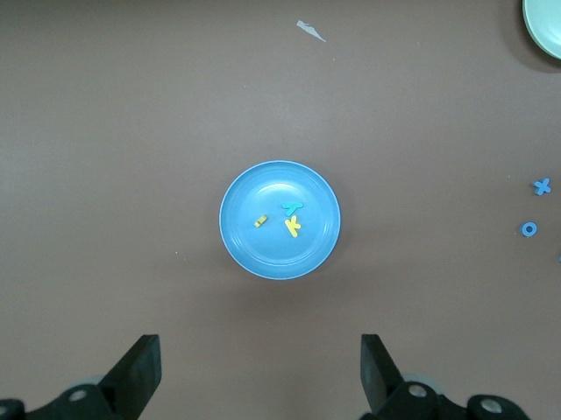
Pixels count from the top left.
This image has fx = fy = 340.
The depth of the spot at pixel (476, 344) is 60 centimeters.
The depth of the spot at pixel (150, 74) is 55 centimeters.
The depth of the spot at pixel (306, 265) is 57 centimeters.
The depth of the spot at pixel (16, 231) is 58 centimeters.
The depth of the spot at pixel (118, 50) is 55 centimeters.
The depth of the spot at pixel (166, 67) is 55 centimeters.
